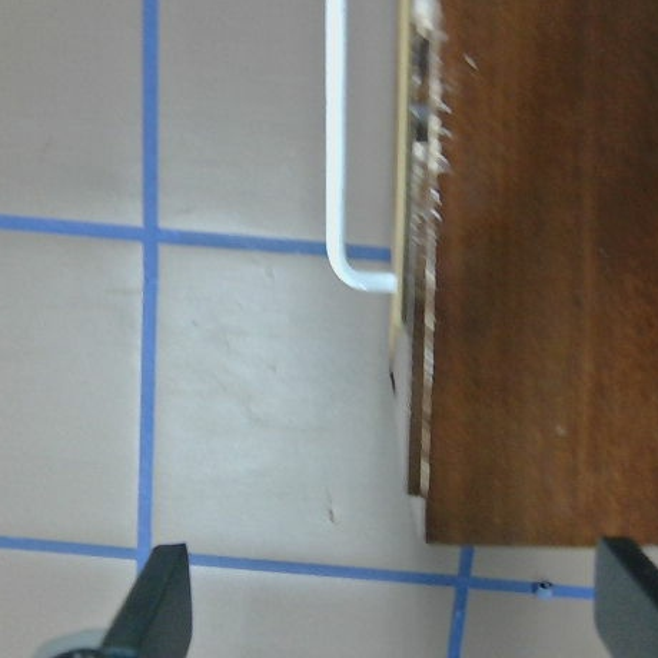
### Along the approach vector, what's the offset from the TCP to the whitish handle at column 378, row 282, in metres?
0.163 m.

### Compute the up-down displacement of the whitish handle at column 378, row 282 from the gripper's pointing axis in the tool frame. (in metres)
0.056 m up.

